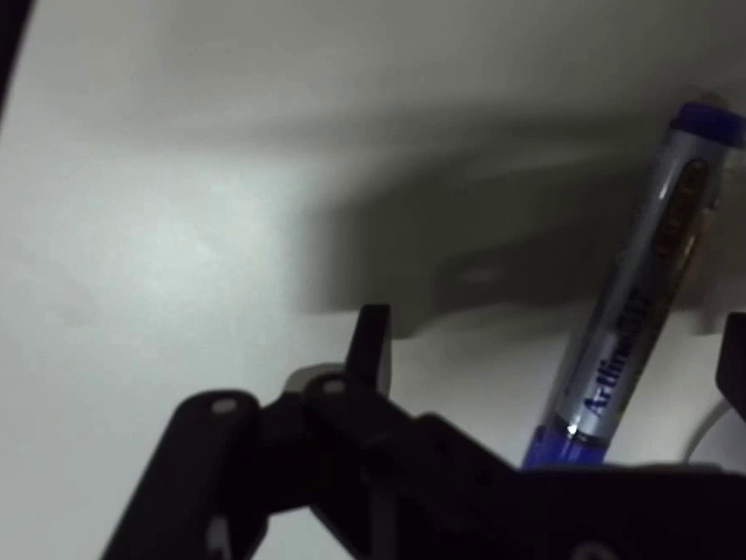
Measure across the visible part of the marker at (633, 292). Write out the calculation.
True size ~ 1.7 cm
Endpoints: (607, 281), (668, 308)
Size in the image = sqrt((668 - 607)**2 + (308 - 281)**2) = 67 px
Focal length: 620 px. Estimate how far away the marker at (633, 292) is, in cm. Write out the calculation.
Distance = focal length * true size / size in the image = 620 * 1.7 / 67 = 15.7 cm
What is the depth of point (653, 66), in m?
0.156
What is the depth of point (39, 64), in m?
0.147
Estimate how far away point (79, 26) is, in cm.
14.5
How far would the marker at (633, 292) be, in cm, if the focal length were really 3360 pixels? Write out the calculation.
Distance = focal length * true size / size in the image = 3360 * 1.7 / 67 = 85.3 cm
